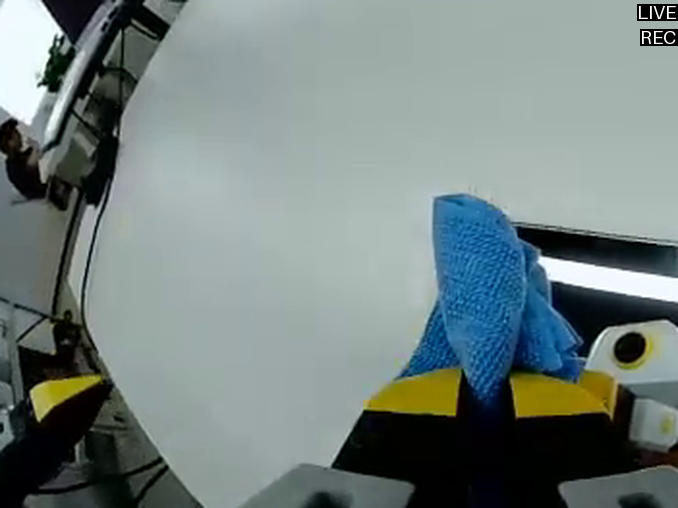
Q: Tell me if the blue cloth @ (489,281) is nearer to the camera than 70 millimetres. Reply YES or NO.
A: NO
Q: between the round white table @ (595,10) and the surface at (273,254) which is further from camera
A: The surface at (273,254)
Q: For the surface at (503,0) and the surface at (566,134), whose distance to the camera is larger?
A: The surface at (503,0)
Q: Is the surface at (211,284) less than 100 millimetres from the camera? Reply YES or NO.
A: NO
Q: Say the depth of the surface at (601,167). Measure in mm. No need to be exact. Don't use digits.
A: One hundred twenty-six millimetres
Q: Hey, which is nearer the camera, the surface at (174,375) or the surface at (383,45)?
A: The surface at (383,45)
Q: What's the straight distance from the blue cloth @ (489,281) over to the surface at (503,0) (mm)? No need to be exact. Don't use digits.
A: One hundred sixty-four millimetres
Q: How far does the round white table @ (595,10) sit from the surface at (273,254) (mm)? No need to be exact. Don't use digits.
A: Two hundred thirteen millimetres
